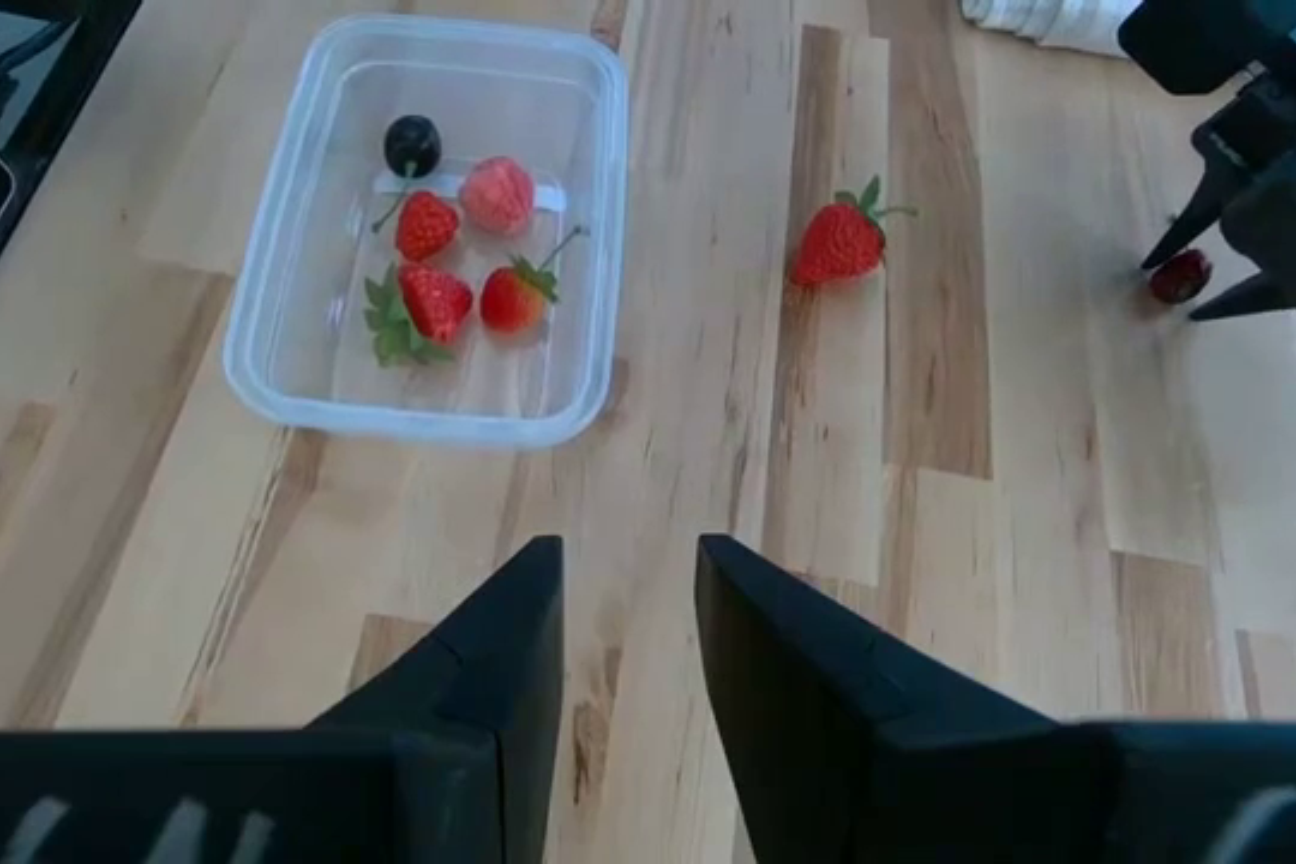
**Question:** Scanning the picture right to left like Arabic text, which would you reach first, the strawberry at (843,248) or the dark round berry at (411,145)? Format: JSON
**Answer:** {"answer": "the strawberry"}

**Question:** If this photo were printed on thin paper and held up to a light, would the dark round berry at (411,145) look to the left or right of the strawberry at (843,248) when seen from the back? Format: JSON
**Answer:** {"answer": "right"}

